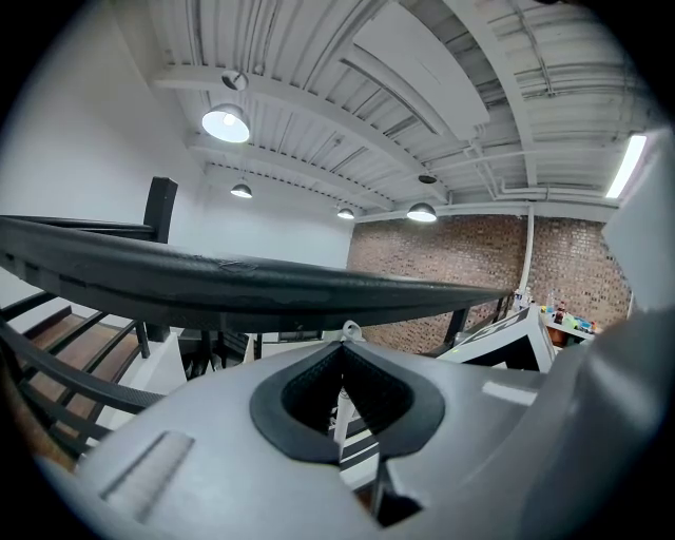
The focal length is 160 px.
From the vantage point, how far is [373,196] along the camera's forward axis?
4.625 metres

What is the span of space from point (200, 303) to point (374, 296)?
193 mm

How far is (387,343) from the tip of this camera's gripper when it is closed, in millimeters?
4848

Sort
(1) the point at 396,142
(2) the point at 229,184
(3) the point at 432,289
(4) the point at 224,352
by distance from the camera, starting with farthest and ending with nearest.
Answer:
1. (2) the point at 229,184
2. (4) the point at 224,352
3. (1) the point at 396,142
4. (3) the point at 432,289

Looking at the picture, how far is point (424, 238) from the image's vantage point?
149.53 inches

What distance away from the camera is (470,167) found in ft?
6.929

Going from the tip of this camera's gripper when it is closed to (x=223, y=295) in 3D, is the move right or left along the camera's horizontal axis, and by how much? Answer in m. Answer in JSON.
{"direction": "left", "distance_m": 0.107}

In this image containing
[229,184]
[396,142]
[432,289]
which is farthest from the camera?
[229,184]

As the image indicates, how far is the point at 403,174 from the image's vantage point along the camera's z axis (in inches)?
125.55

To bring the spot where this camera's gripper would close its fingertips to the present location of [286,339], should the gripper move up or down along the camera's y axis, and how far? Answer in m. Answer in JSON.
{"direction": "down", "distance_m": 2.810}

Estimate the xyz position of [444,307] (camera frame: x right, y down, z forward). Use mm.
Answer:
(250, 95, 328)

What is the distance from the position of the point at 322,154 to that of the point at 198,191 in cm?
380.0

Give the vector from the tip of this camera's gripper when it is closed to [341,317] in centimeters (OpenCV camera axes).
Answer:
(-0.5, 0.9, 8.1)

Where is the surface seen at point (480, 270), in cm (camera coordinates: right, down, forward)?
(284.8, 6.4, 256.6)

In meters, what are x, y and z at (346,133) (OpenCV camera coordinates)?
(0.114, -1.914, 1.870)

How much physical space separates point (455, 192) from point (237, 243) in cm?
631.4

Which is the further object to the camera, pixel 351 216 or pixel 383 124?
pixel 351 216

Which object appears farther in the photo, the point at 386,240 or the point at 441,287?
the point at 386,240

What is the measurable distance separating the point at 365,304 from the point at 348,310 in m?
0.024

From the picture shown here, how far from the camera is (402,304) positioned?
0.778 feet

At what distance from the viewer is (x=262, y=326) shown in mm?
148

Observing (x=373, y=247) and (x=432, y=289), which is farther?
(x=373, y=247)

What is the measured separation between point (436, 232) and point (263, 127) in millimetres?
4396

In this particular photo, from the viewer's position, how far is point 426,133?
1.791 metres

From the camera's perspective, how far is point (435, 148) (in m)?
2.042

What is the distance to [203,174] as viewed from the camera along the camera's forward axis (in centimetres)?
343.9

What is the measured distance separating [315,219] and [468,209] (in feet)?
15.543
